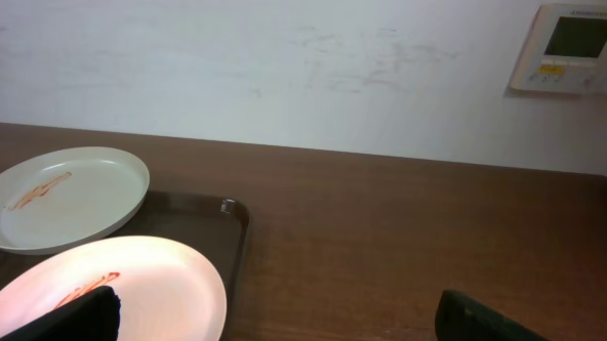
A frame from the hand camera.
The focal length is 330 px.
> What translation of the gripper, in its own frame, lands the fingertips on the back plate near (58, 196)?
27.5 cm left, 11.6 cm down, 29.7 cm forward
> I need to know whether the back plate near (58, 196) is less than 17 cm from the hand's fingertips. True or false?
false
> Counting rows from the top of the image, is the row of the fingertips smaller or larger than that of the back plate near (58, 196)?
larger
